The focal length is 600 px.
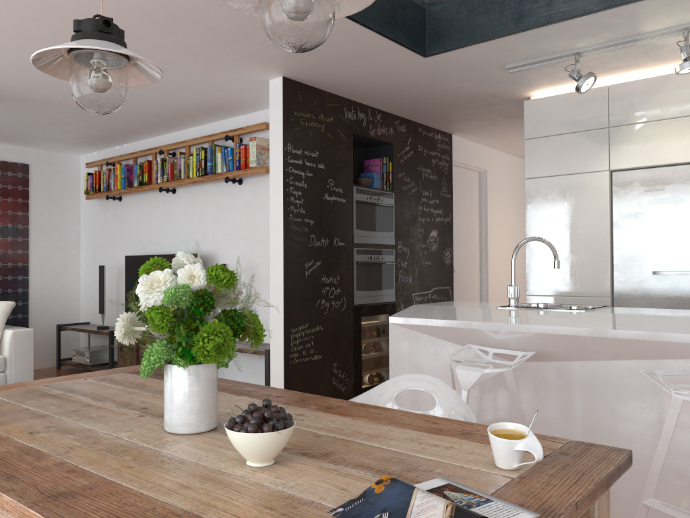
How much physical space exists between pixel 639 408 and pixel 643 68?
271 cm

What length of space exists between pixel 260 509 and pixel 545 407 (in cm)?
207

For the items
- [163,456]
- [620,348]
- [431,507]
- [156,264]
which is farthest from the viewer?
[620,348]

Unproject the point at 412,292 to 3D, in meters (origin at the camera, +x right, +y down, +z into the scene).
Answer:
(0.63, 0.31, 5.56)

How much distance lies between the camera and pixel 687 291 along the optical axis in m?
4.00

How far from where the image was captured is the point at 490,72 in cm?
422

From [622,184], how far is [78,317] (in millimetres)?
6073

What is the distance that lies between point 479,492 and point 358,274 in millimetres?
3881

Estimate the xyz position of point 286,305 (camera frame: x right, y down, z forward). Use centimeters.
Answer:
(-42, 33, 428)

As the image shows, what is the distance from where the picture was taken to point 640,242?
4.19 meters

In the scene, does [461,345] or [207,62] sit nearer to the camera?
[461,345]

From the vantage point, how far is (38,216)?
6831mm

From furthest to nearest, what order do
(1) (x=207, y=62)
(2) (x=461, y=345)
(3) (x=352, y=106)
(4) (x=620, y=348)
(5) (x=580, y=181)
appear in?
(3) (x=352, y=106) → (5) (x=580, y=181) → (1) (x=207, y=62) → (2) (x=461, y=345) → (4) (x=620, y=348)

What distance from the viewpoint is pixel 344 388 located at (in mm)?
4773

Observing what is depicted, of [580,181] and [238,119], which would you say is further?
[238,119]

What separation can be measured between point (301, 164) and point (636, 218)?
2417 mm

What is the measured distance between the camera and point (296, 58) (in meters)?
3.91

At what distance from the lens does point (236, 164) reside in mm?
5165

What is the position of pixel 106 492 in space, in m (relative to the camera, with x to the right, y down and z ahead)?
(-0.43, 0.42, 1.07)

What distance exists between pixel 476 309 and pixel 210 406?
7.03 ft

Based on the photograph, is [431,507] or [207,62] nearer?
[431,507]

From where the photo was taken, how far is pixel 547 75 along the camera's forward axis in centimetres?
431

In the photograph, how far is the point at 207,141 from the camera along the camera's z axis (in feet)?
17.9
